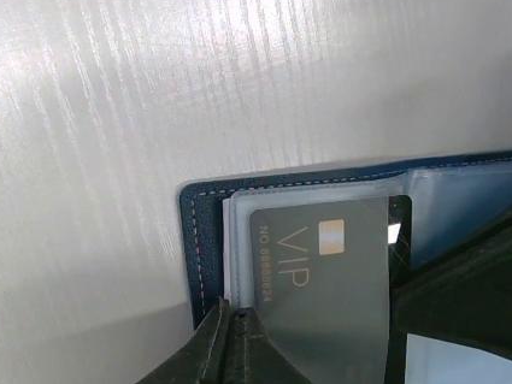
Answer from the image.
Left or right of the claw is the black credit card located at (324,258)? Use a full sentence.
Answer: Compared with the jaws, the black credit card located at (324,258) is off to the right.
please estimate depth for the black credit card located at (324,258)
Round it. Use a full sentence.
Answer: The estimated depth of the black credit card located at (324,258) from the camera is 15 cm.
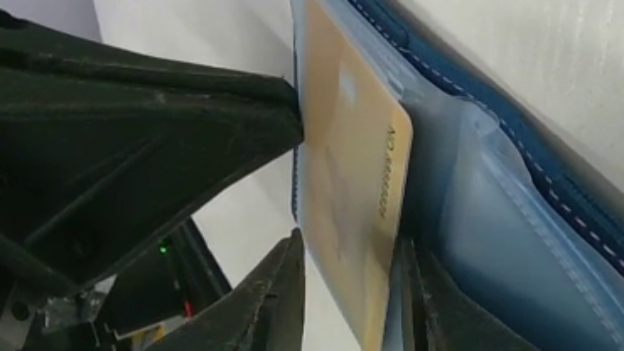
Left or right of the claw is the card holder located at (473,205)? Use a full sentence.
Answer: Compared with the jaws, the card holder located at (473,205) is off to the right.
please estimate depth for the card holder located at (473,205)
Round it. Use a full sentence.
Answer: The estimated depth of the card holder located at (473,205) from the camera is 12 cm.
